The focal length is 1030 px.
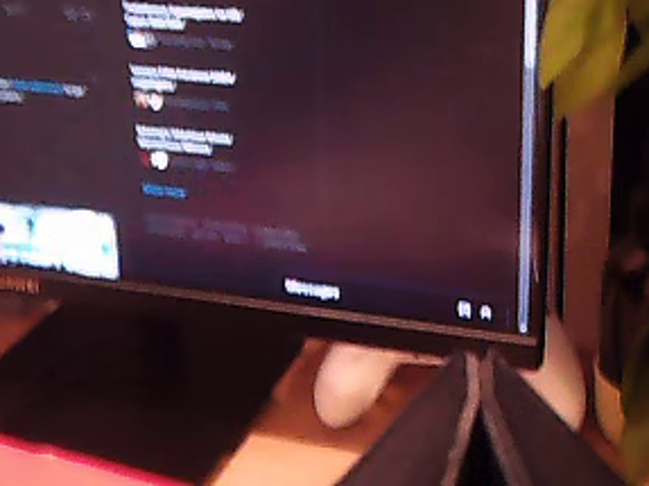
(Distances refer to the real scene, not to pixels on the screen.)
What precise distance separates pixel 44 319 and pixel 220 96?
0.33 meters

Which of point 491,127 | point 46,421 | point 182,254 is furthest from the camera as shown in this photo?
point 46,421

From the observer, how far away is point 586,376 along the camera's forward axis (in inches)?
23.61

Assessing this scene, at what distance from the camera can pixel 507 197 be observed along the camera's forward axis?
0.44 meters

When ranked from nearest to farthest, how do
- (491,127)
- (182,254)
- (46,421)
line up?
(491,127)
(182,254)
(46,421)

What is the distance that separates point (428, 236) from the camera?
0.46 meters

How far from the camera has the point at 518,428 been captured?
0.11 metres

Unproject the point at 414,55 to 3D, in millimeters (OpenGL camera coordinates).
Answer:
(38, 79, -429)

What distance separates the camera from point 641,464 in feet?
1.75

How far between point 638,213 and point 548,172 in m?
0.12

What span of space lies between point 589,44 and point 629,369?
7.22 inches

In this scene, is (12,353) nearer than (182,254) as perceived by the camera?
No

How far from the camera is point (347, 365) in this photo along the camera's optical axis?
61.6 cm

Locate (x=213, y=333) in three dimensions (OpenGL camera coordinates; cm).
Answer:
(-7.2, -6.0, -70.8)

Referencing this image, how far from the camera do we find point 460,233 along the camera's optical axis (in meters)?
0.45

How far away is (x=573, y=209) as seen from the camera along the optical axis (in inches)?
21.64

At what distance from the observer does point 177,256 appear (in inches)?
20.50

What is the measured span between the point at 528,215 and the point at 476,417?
0.34m

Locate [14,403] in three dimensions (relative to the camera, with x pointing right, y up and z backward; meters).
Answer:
(-0.184, -0.095, -0.664)

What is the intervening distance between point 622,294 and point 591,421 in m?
0.09

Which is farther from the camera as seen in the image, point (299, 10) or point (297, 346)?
point (297, 346)

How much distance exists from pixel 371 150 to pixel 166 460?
0.799 ft

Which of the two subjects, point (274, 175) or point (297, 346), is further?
point (297, 346)
